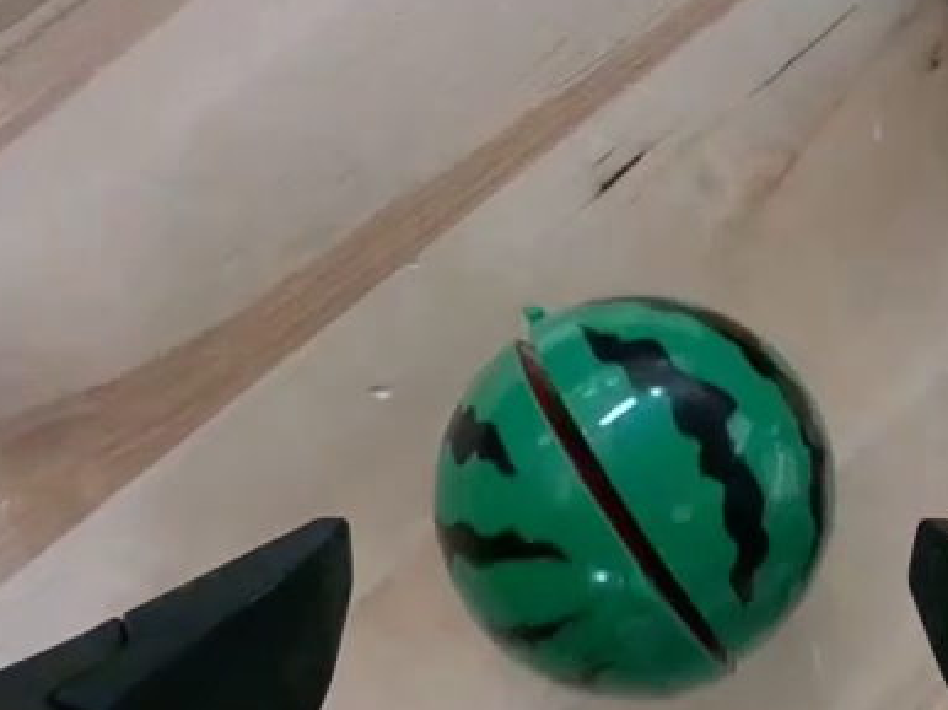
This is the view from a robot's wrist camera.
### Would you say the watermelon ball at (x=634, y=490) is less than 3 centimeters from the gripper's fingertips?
Yes

